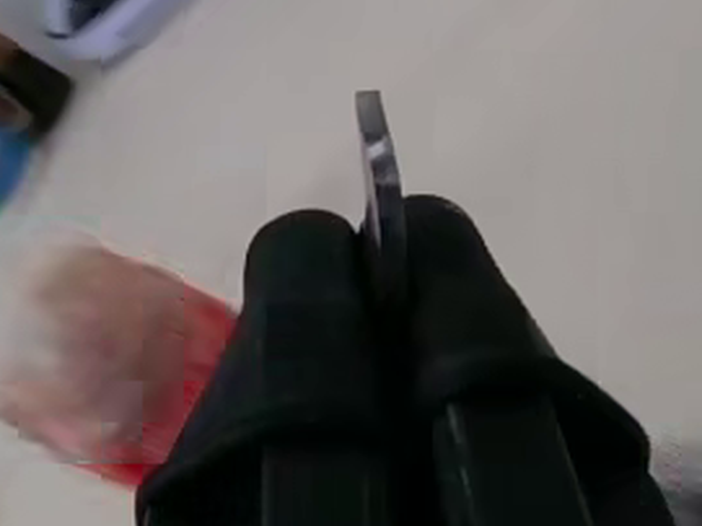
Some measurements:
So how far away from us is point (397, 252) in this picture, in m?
0.081 meters
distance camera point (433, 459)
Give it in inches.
2.6 inches
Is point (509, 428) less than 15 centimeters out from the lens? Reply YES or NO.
YES
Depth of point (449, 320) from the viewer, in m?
0.073 meters
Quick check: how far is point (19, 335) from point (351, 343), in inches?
8.5 inches
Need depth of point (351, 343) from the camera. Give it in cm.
7.2 centimeters
